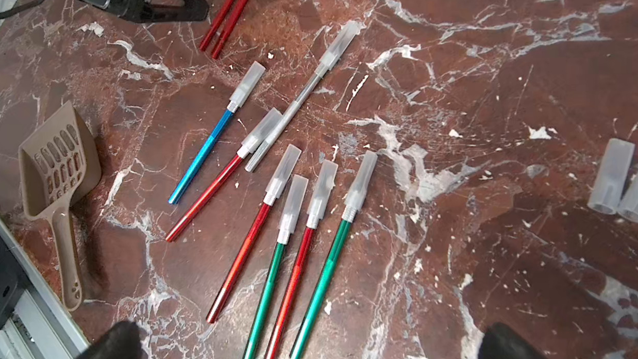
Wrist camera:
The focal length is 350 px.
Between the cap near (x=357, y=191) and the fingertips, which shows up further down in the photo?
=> the fingertips
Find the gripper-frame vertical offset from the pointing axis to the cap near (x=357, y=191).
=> 2.1 inches down
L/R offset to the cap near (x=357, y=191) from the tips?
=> 1.4 inches to the right
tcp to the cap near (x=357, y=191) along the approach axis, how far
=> approx. 5.6 inches
